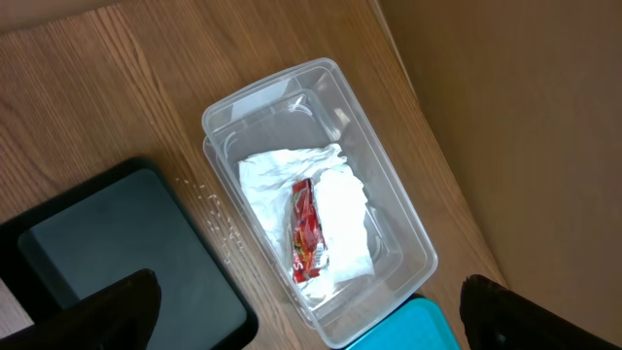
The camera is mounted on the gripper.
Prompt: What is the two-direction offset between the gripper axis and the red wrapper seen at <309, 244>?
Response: Left 4 mm; down 190 mm.

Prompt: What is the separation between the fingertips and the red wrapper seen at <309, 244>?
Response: Roughly 323 mm.

